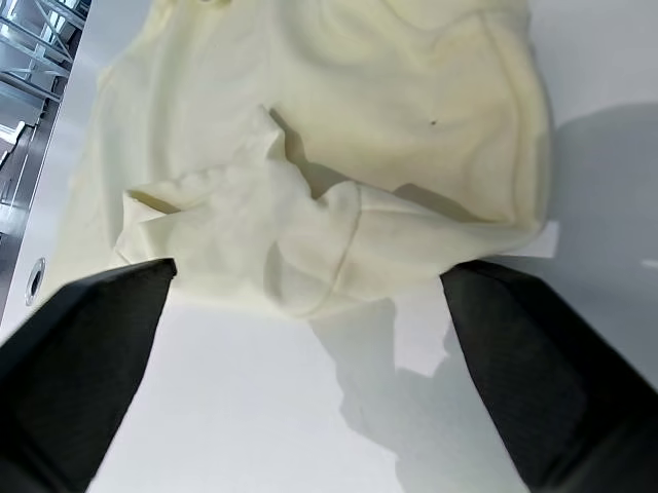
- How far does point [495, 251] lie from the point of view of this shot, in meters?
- Depth: 0.080 meters.
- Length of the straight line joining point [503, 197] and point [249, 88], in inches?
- I'd say 6.4 inches.
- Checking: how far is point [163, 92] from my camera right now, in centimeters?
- Its depth is about 26.1 centimeters.
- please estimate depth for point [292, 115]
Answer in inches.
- Depth: 6.0 inches.
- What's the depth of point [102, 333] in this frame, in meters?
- Around 0.067 meters.
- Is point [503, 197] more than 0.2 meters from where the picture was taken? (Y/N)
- N
